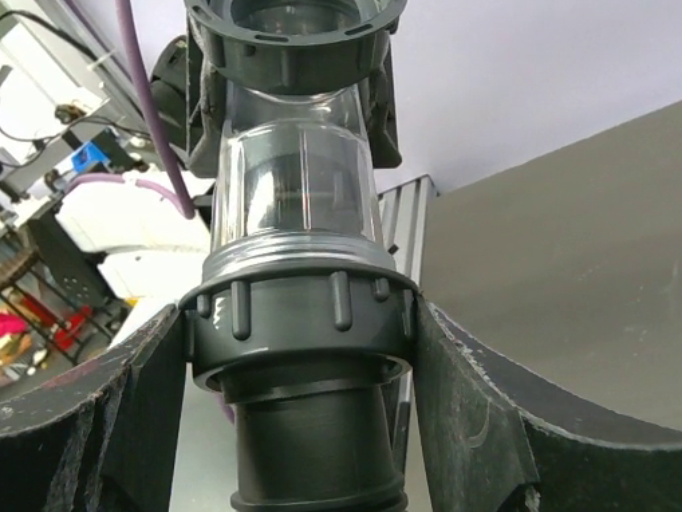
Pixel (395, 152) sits 22 cm from the camera.
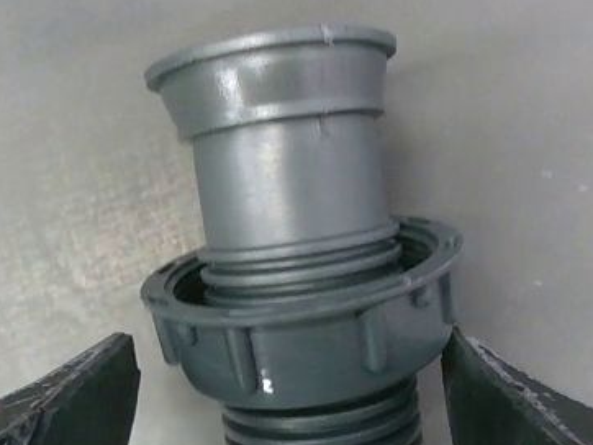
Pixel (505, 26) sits 17 cm from the camera.
